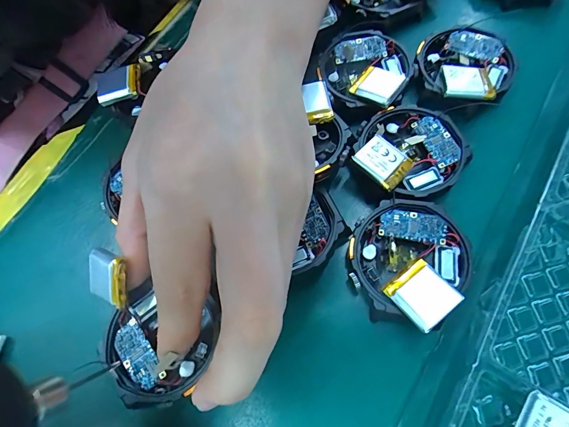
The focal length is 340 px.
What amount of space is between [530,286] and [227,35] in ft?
0.508

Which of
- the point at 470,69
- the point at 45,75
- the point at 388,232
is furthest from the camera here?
the point at 45,75

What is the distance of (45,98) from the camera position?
30.2 centimetres

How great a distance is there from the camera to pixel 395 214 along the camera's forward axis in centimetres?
14.9

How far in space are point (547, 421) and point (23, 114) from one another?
400 mm

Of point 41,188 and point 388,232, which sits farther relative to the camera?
point 41,188

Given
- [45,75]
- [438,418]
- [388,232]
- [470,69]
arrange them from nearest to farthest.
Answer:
[438,418]
[388,232]
[470,69]
[45,75]

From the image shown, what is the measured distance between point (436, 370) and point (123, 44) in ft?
1.233

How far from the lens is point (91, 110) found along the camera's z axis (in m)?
0.194

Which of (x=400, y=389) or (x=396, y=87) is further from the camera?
(x=396, y=87)

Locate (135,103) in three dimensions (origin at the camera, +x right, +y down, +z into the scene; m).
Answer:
(-0.080, -0.059, 0.180)

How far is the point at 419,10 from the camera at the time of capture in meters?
0.201

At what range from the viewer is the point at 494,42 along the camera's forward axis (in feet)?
0.583

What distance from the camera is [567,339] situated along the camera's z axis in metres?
0.130

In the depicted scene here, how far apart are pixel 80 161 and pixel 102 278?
8.2cm

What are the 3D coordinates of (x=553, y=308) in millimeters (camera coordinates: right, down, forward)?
(107, 38, 133)

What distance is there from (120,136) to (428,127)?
0.164 m

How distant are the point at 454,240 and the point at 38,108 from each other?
0.349 m

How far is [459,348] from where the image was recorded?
13.1 cm

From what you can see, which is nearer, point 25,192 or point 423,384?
point 423,384

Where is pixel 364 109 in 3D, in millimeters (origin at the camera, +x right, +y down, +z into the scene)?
(40, -53, 171)

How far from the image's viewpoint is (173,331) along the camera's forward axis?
118 mm

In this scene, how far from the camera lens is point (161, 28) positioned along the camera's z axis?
220 millimetres
